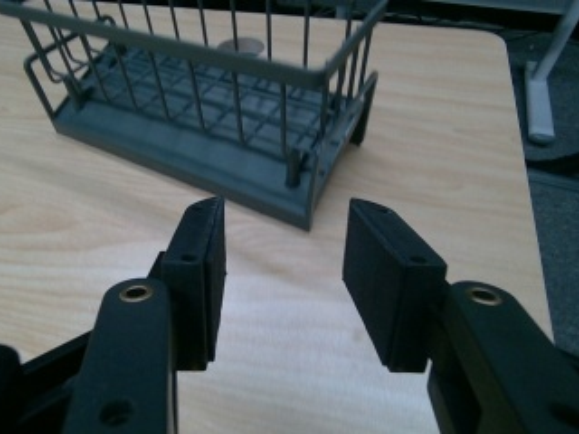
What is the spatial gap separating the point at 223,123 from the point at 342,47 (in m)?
0.11

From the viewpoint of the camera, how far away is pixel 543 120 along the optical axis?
1.31 meters

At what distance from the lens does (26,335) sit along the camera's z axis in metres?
0.19

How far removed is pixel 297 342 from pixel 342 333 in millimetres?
23

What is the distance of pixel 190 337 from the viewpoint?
0.248ft

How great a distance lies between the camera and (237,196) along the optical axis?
0.814 ft

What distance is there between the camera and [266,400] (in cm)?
17.7

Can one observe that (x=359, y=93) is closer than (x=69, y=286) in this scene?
No

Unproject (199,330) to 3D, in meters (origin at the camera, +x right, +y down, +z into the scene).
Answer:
(-0.017, 0.022, 0.075)

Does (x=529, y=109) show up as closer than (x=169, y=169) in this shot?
No

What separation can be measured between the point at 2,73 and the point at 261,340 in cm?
39.2

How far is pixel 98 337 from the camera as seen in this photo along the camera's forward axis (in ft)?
0.18

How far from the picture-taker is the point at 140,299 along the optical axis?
66mm

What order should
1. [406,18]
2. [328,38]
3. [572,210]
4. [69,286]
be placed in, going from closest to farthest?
[69,286] → [328,38] → [572,210] → [406,18]

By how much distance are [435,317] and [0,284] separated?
0.24 metres

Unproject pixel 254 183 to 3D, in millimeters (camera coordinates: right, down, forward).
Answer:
(-22, -21, 244)

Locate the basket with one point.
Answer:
(207, 100)

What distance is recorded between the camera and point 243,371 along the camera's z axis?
186 mm
